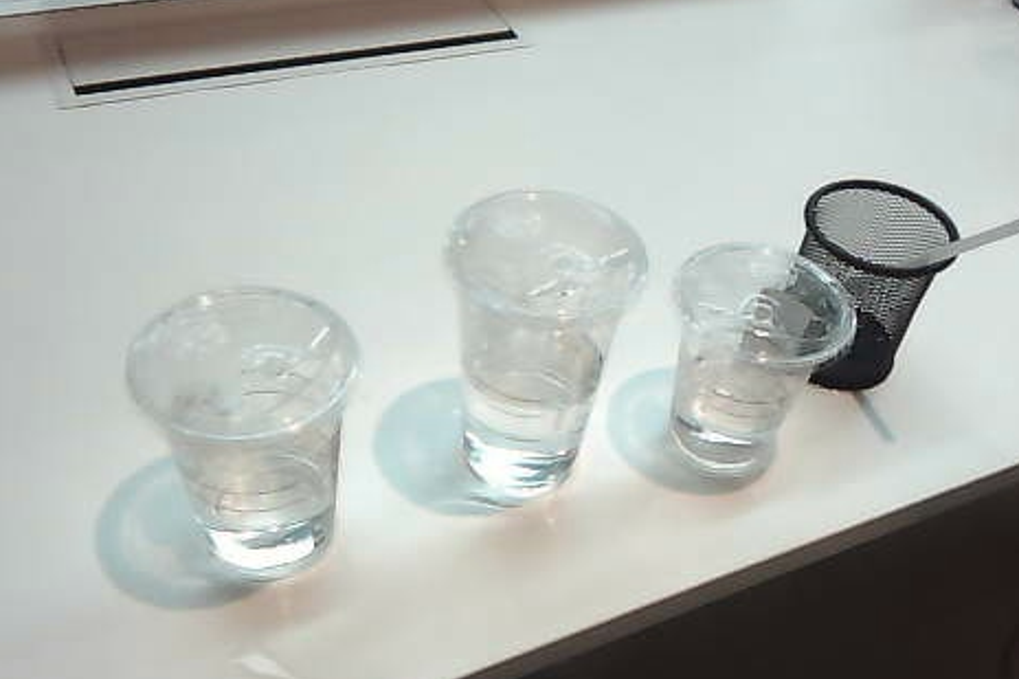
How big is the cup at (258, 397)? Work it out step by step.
Real size ≈ 13.8 cm
Edge pixels: (204, 292), (331, 538)
Size in the image = sqrt((331 - 204)^2 + (538 - 292)^2) = 277 px
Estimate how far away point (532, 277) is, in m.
0.459
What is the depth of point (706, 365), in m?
0.525
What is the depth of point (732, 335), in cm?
51.0
